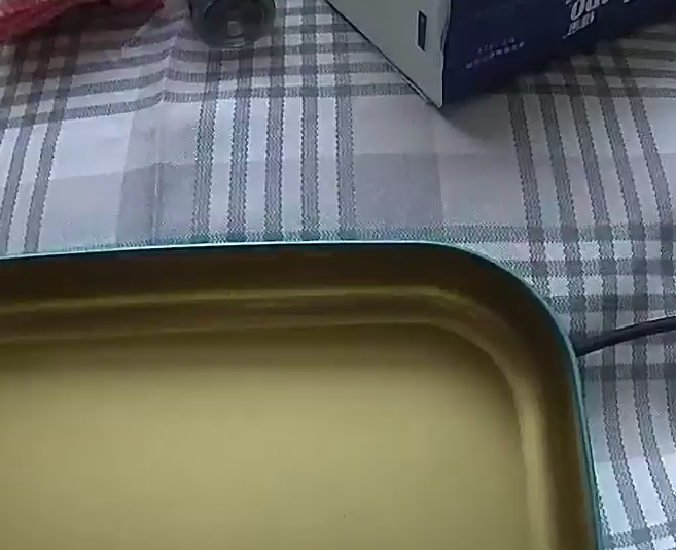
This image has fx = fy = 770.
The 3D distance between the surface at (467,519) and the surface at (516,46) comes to 14.5 cm.
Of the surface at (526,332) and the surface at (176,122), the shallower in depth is the surface at (526,332).
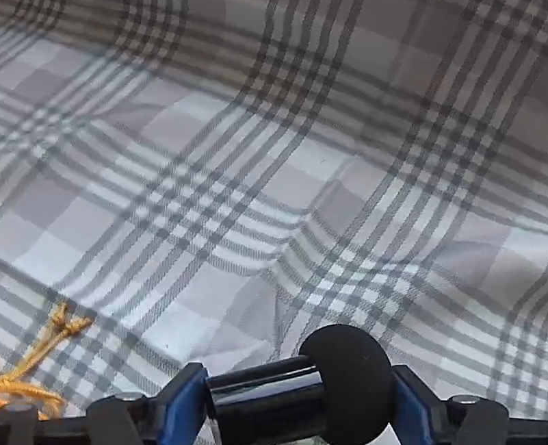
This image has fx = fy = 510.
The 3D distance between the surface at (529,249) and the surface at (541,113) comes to 7.4 cm.
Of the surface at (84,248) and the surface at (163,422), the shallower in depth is the surface at (163,422).
